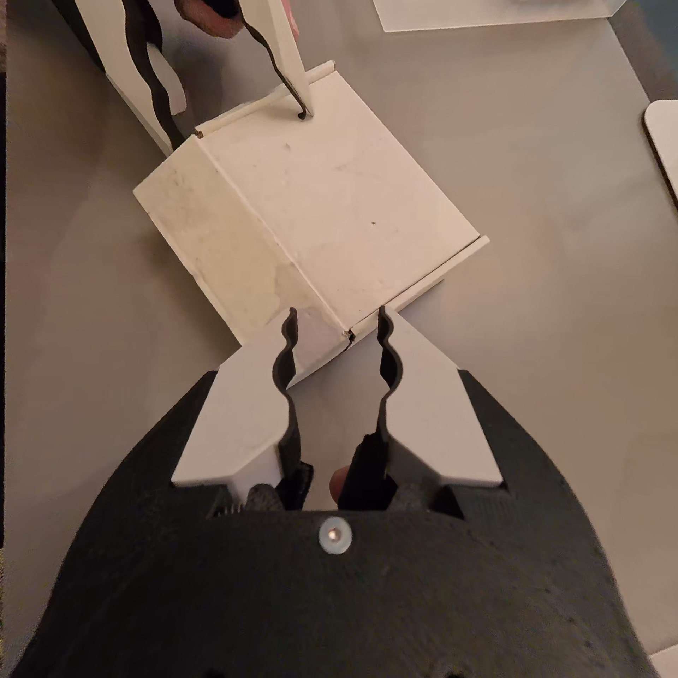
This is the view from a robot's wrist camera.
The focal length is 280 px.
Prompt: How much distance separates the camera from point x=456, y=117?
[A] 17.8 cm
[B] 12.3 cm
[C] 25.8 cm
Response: C

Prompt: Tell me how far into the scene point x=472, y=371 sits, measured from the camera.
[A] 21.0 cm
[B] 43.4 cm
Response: A

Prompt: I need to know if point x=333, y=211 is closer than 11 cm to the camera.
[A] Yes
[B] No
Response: B

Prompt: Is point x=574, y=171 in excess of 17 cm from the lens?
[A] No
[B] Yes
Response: B

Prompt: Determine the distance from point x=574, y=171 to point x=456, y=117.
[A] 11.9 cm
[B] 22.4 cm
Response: A

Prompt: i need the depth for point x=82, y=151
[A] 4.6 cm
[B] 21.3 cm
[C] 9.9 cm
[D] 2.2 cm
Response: B

